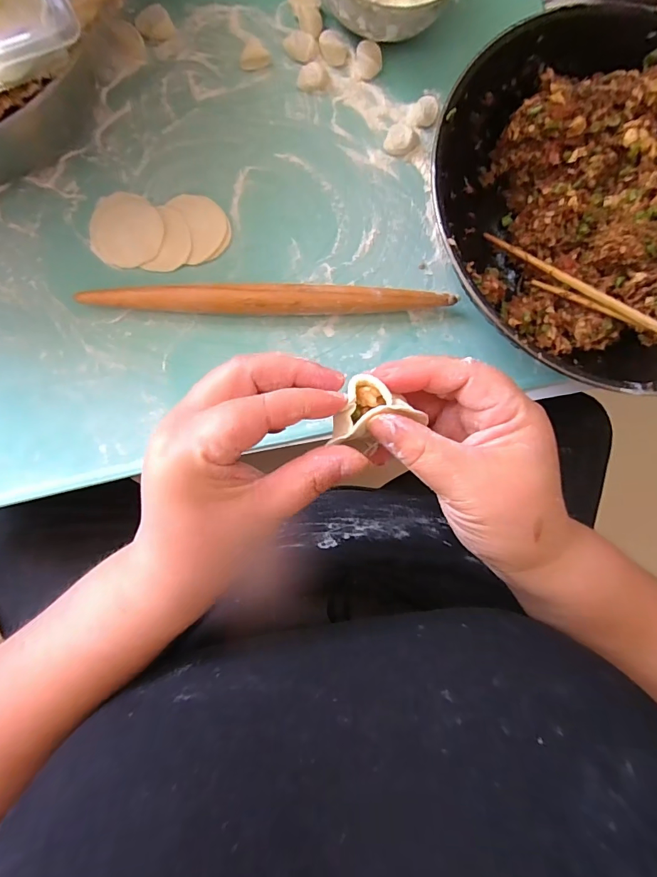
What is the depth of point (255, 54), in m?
0.39
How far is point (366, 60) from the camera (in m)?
0.40
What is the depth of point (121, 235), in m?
0.37
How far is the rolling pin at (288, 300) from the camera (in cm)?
37.1
